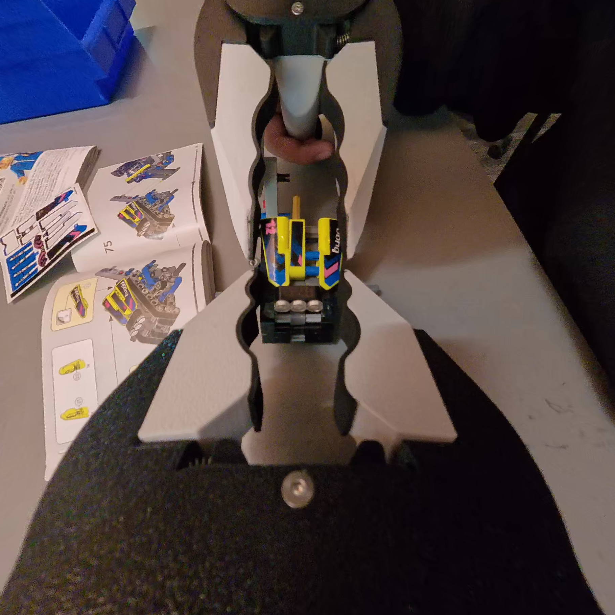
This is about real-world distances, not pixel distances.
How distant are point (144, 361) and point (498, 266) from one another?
0.669ft

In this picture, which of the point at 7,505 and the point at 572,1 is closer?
the point at 7,505

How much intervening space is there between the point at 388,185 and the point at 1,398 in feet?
1.005

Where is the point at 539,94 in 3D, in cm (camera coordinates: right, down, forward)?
(19.6, -18.1, 23.2)

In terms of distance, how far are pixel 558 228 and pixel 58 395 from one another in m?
0.318

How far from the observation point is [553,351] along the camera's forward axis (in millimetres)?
155

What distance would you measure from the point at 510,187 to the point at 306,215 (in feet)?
0.531

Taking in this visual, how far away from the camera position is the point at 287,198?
0.222 m

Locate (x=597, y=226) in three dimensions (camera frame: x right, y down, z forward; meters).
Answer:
(0.153, -0.043, 0.147)

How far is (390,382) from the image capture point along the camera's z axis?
7.7 cm

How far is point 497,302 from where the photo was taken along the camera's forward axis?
0.557 feet

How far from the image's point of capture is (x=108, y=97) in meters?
0.309

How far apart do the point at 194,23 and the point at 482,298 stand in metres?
0.538

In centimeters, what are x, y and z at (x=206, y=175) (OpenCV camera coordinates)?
(-9.2, -12.0, 24.3)

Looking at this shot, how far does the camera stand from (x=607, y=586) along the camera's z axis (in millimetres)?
115

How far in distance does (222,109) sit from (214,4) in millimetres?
51

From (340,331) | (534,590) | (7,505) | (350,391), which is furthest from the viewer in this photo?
(7,505)

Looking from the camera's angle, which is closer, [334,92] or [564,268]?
[334,92]

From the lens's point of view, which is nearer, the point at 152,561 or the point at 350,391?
the point at 152,561

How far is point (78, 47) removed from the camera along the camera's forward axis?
25.8 cm

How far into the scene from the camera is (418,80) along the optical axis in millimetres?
219

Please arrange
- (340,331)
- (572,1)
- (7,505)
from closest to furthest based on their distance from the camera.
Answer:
1. (340,331)
2. (7,505)
3. (572,1)

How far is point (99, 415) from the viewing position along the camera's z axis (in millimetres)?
66
